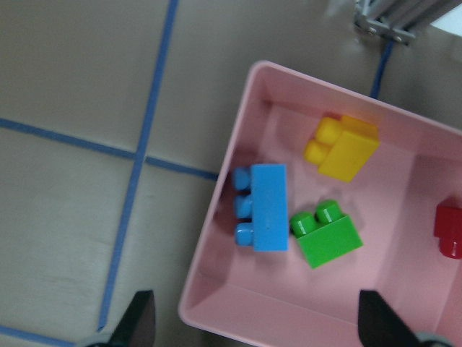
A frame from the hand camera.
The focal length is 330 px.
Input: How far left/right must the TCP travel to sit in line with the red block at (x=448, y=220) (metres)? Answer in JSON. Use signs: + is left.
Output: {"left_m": -0.248}
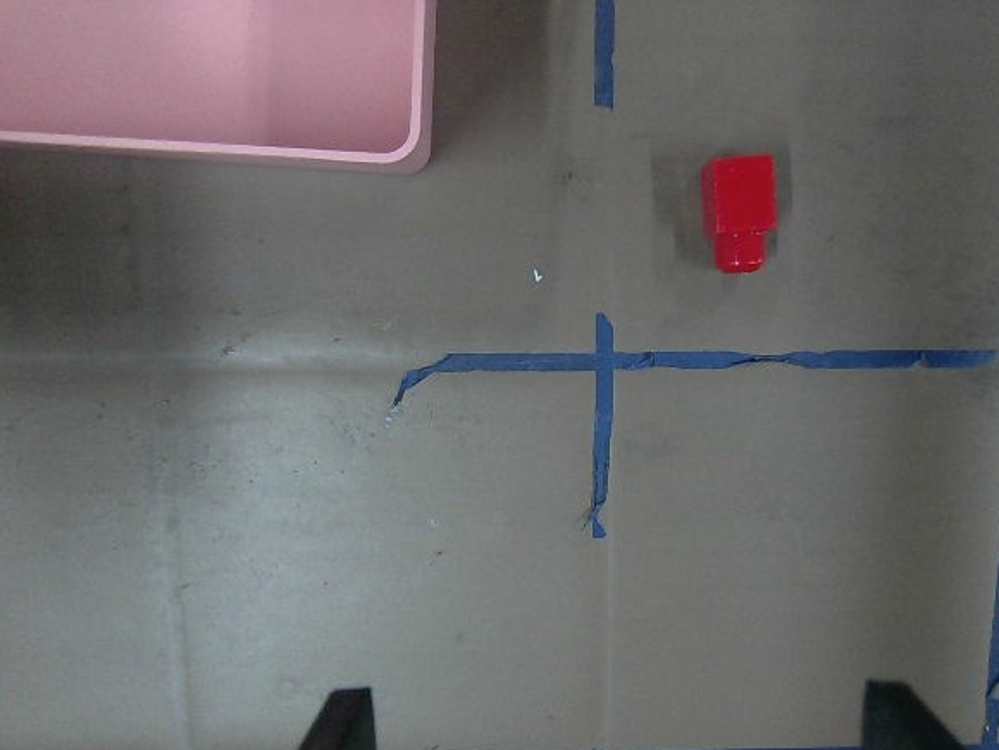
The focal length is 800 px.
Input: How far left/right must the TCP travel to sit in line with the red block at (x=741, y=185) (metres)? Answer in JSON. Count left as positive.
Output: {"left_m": -0.082}
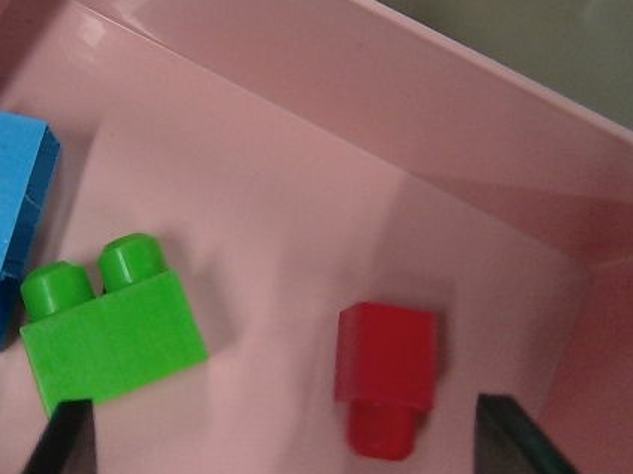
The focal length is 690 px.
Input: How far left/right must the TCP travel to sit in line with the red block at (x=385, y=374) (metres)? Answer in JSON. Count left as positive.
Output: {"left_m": -0.050}
